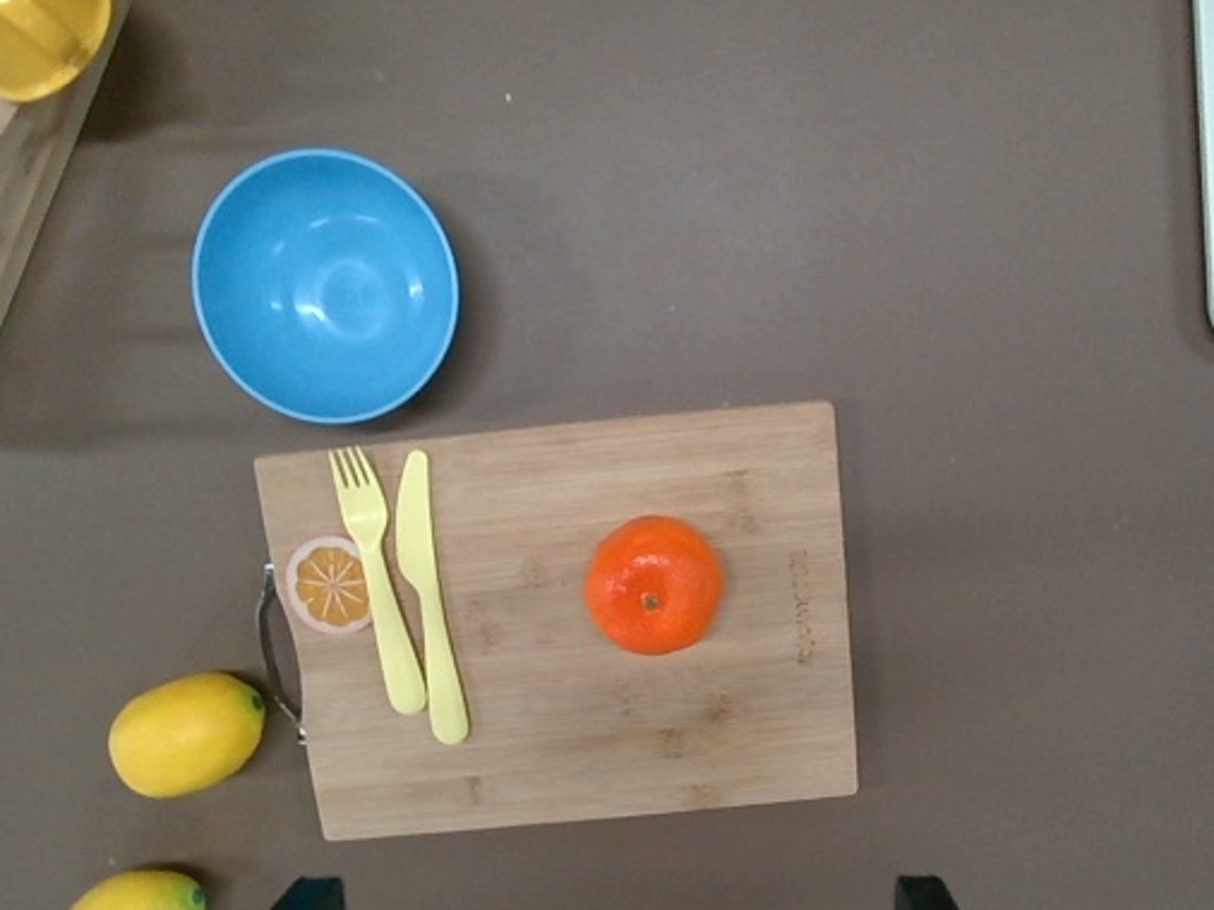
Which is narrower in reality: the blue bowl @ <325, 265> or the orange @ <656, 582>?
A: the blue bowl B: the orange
B
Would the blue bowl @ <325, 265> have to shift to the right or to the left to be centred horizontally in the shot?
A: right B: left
A
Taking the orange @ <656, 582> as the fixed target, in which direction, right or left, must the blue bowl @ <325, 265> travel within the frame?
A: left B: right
B
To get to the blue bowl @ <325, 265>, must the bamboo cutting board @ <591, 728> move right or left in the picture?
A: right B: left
B
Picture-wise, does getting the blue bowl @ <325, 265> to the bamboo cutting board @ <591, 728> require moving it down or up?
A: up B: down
B
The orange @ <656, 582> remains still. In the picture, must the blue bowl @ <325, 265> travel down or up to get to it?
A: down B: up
A
